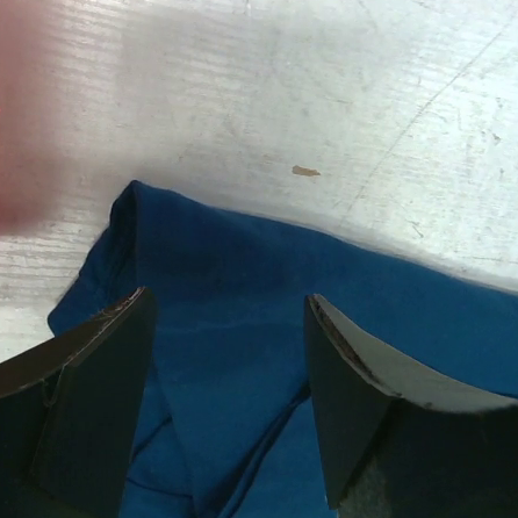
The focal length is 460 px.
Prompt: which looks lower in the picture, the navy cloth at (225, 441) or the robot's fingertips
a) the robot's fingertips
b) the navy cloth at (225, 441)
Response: b

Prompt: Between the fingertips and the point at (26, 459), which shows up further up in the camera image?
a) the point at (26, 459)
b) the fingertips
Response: b

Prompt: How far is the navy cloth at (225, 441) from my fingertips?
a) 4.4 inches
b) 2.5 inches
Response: a

